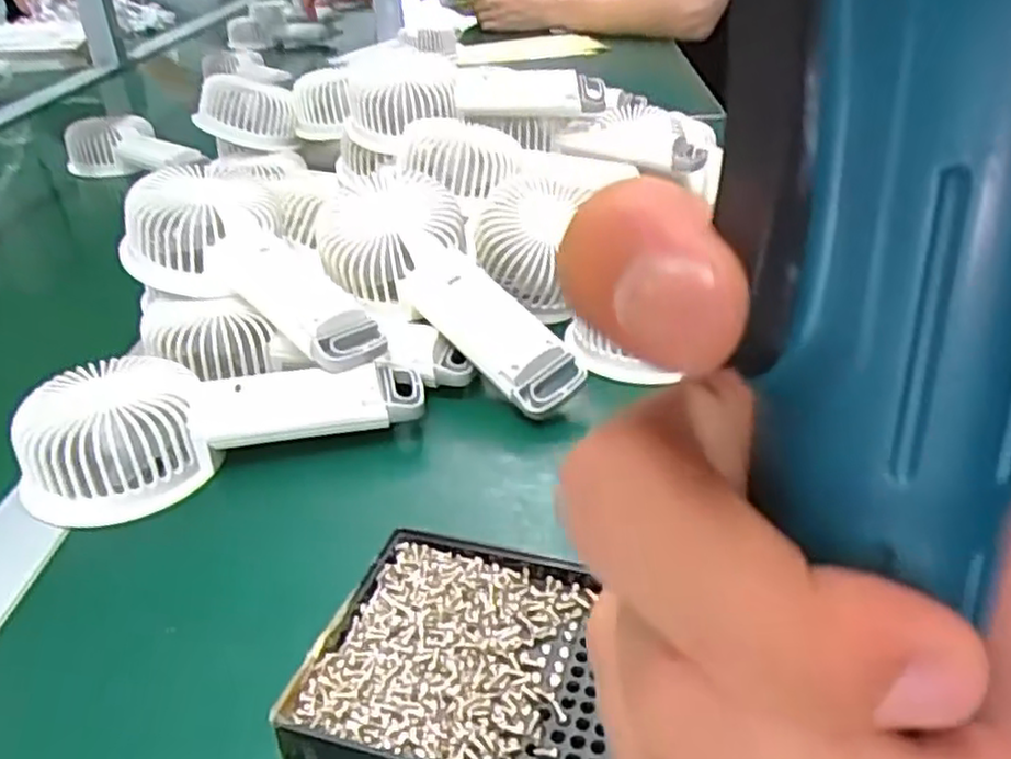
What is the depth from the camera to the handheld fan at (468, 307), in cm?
44.5
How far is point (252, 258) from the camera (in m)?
0.415
